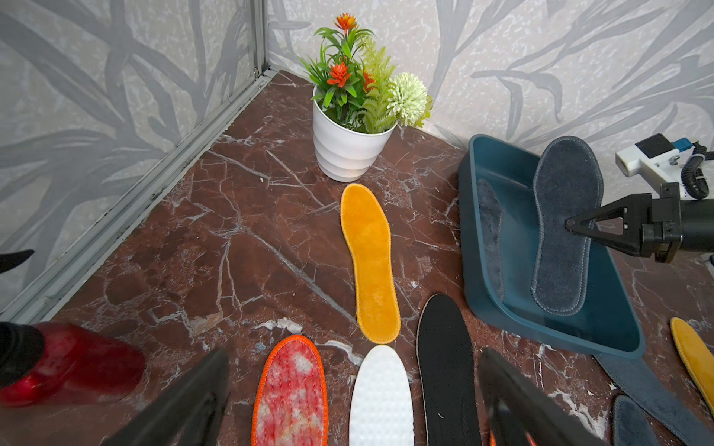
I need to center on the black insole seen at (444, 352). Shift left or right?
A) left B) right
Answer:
B
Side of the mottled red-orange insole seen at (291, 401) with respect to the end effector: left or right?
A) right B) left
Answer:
B
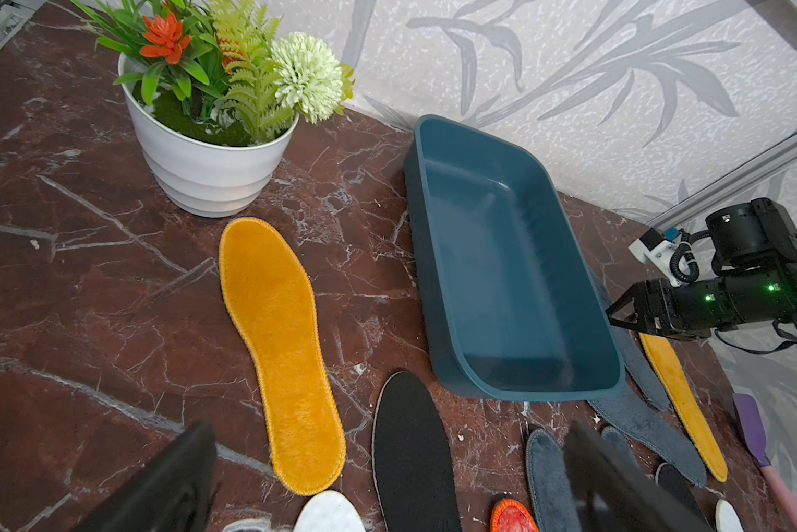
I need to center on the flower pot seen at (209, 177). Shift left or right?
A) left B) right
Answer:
A
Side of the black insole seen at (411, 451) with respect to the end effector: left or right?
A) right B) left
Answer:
A
